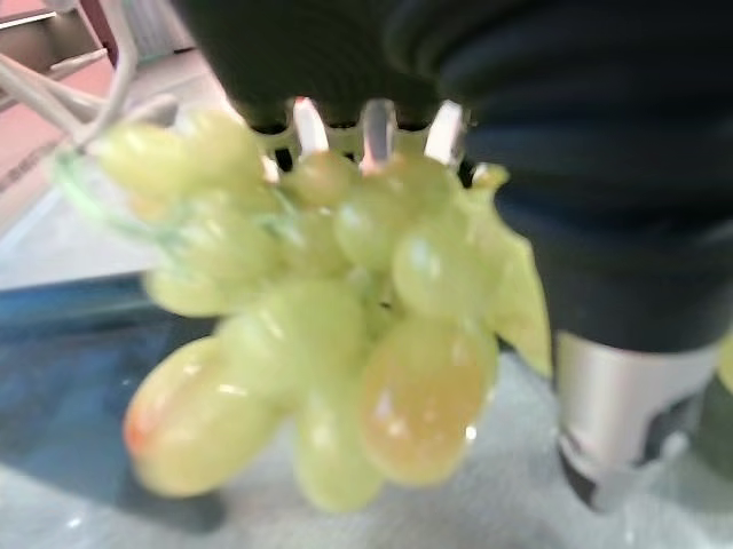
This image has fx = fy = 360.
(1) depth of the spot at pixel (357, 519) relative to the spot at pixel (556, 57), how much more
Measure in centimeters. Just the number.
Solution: 37.5
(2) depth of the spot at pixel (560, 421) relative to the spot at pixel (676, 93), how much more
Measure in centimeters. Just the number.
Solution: 4.1
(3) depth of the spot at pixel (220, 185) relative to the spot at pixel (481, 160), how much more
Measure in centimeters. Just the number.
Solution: 2.9
